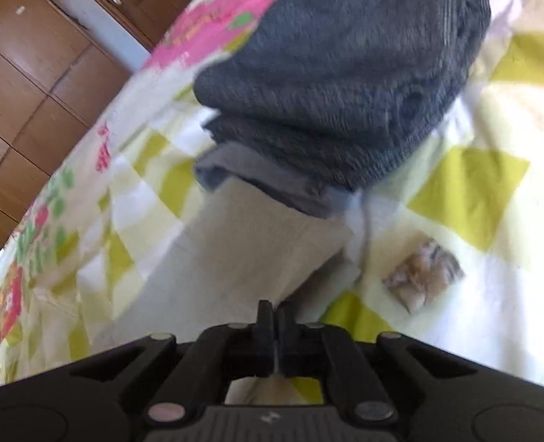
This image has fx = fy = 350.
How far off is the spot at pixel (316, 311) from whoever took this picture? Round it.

Around 17 cm

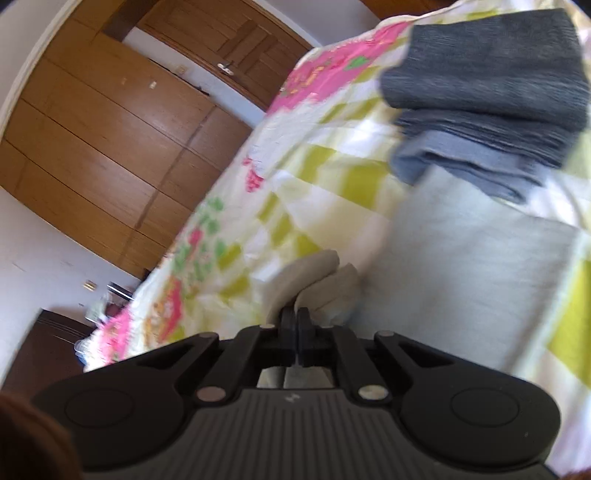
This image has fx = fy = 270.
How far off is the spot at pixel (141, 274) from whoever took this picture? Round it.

Around 229 cm

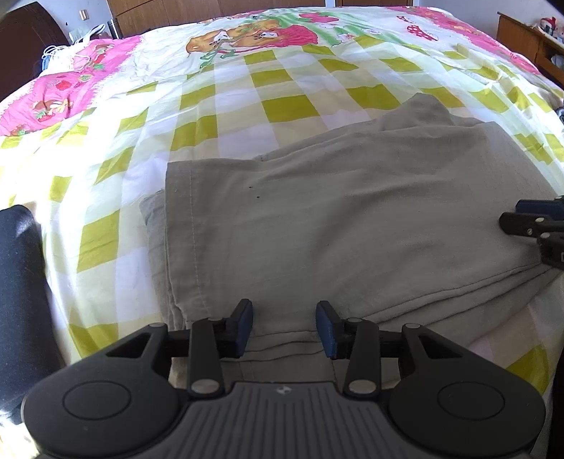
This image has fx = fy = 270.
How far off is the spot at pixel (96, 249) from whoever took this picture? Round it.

Around 21 cm

